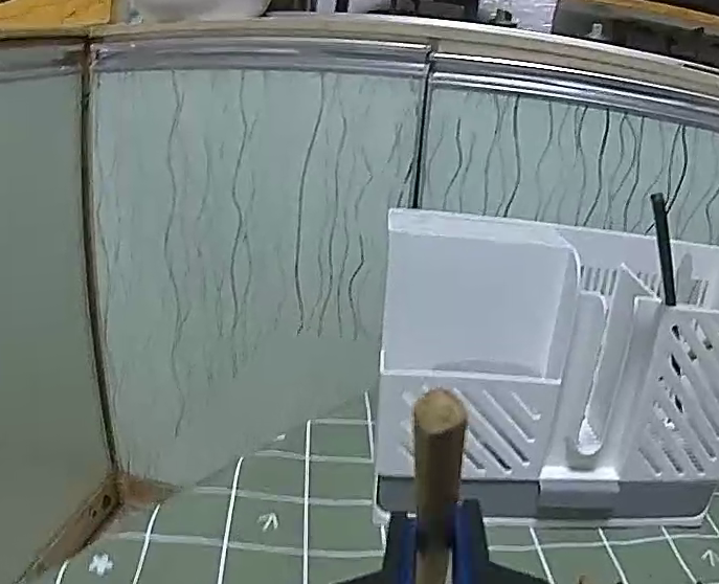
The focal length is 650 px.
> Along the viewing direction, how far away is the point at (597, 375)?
35.7 cm
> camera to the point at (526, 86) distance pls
66.7 cm
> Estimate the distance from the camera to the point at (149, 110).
77.5 cm
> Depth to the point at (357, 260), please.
77.6 cm
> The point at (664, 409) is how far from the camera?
35.7 cm
